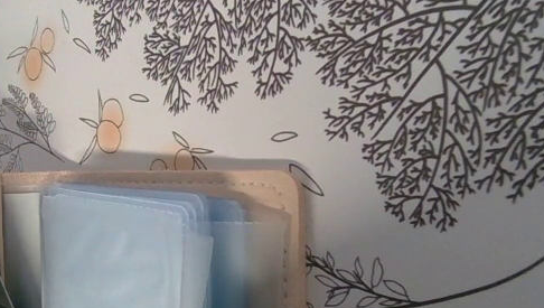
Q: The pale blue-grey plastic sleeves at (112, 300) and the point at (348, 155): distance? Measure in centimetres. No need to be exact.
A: Just about 7 cm.
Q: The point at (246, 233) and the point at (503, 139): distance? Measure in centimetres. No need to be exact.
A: Just about 5 cm.
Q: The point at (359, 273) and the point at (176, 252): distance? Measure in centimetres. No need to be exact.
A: Just about 4 cm.
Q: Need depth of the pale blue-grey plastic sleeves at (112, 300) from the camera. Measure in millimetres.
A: Roughly 114 mm.
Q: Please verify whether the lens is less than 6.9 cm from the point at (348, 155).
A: no
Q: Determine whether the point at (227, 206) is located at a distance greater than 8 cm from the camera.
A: yes
